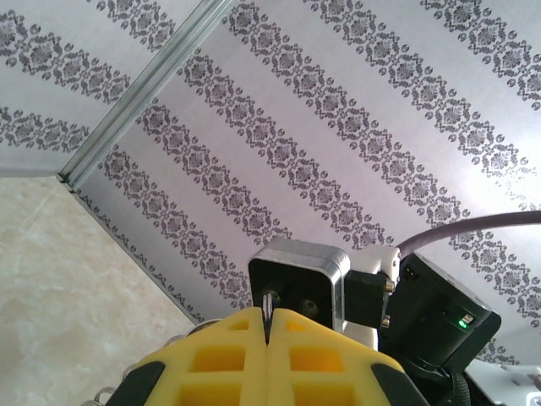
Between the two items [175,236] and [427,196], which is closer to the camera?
[427,196]

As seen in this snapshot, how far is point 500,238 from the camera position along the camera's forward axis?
61.5 cm

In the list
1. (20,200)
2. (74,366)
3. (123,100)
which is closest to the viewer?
(74,366)

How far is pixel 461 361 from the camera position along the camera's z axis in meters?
0.216

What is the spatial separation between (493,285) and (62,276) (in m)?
0.740

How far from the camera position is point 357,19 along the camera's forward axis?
619mm

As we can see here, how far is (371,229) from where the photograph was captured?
64.8 cm

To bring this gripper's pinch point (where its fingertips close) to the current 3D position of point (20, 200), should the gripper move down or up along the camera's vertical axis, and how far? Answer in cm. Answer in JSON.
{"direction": "up", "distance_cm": 4.2}

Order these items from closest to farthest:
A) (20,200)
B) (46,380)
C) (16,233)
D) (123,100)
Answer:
(46,380), (16,233), (20,200), (123,100)

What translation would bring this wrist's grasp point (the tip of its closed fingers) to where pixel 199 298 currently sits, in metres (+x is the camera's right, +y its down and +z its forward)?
(-0.142, 0.164, 0.619)

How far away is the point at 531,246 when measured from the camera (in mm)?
609

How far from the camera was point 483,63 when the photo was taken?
0.593 meters

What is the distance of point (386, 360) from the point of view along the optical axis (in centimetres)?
6.5

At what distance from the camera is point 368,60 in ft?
2.043

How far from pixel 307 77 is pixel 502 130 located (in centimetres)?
37.0

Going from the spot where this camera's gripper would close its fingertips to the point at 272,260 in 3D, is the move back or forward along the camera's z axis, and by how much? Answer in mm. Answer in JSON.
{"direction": "forward", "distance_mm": 56}

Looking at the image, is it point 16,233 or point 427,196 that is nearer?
point 16,233

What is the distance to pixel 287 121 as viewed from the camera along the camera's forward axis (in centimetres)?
65.5

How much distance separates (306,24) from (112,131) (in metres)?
0.447

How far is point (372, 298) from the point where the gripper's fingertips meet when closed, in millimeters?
72

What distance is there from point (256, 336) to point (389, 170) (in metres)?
0.616

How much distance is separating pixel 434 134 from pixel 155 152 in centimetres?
55.3

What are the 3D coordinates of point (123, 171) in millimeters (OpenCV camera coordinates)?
(-305, -75, 716)

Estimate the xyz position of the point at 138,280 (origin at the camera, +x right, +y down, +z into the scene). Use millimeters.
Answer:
(-227, 133, 593)

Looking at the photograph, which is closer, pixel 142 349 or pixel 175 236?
pixel 142 349

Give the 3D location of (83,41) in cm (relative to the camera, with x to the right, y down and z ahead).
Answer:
(-27.8, -25.1, 50.3)

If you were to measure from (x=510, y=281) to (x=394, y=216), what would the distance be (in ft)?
0.812
